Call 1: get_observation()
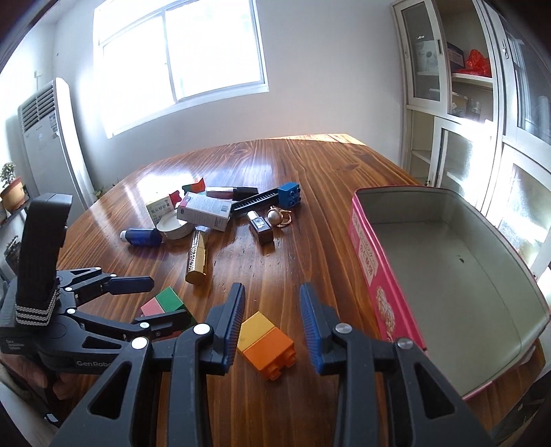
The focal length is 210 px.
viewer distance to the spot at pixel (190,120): 123 centimetres
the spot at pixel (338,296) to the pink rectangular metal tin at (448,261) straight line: 16 centimetres
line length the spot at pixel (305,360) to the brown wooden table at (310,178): 35 centimetres
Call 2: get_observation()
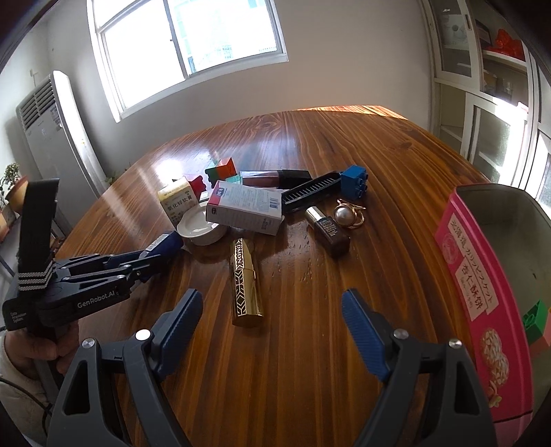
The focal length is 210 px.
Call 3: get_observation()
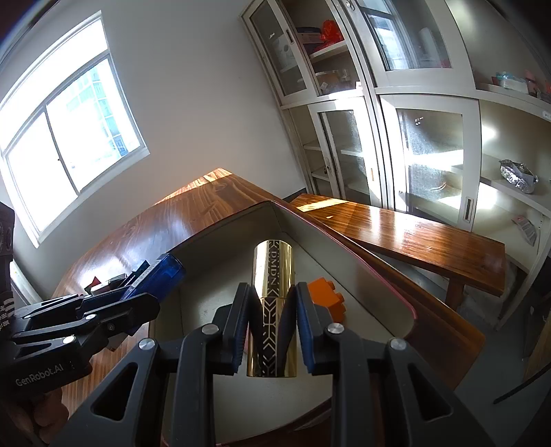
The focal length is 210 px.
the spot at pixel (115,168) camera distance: 112 centimetres
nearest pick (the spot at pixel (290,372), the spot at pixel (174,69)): the spot at pixel (290,372)
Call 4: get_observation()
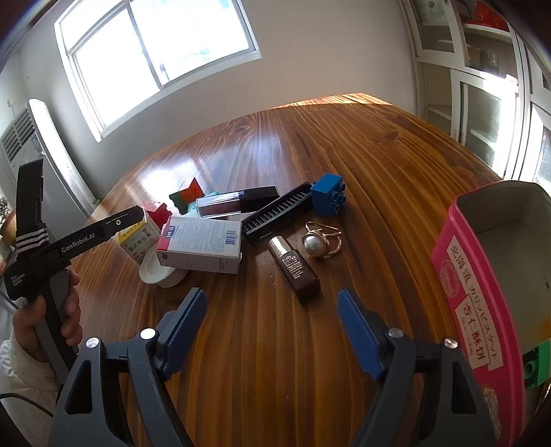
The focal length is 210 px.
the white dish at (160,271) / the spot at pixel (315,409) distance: 18 centimetres
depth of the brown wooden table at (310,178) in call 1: 42 centimetres
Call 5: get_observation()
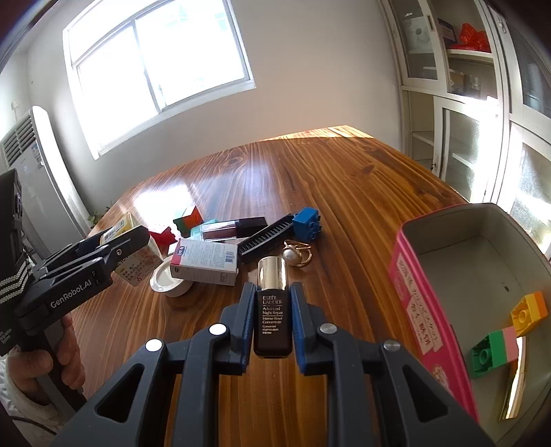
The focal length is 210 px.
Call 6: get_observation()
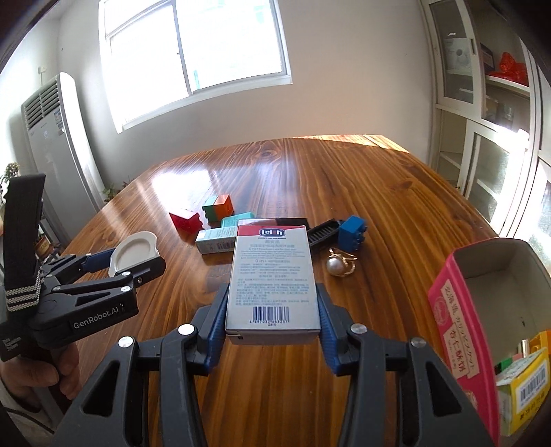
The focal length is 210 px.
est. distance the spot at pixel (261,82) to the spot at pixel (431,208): 121 centimetres
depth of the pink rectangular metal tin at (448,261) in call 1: 19 centimetres
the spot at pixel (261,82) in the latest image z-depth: 104 centimetres
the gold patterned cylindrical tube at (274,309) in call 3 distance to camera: 10 centimetres
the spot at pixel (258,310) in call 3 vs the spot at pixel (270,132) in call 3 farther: the spot at pixel (270,132) in call 3
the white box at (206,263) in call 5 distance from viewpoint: 22 centimetres
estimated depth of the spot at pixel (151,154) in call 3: 117 centimetres
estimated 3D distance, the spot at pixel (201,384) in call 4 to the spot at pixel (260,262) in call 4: 12 centimetres
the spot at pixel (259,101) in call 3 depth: 129 centimetres
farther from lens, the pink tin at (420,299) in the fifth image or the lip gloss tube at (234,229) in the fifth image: the lip gloss tube
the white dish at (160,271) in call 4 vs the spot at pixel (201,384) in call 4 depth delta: 7 centimetres
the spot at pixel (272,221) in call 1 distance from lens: 29 centimetres
